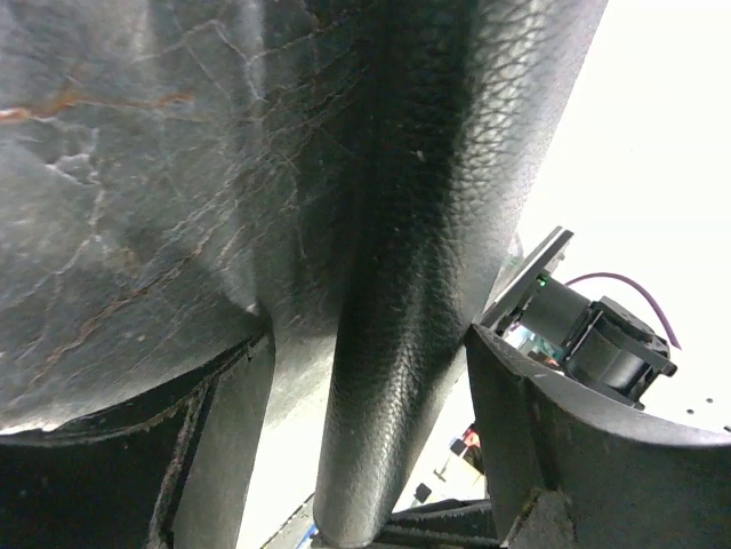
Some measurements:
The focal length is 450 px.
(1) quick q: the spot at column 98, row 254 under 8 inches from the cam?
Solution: yes
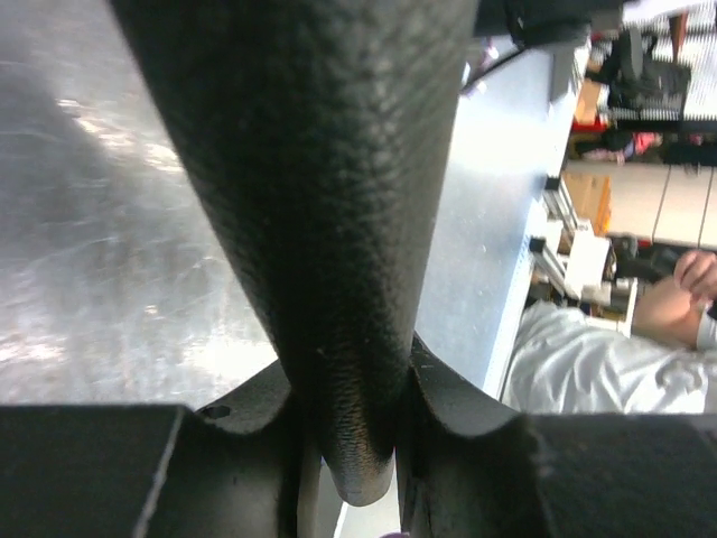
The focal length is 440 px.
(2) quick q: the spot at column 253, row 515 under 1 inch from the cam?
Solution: no
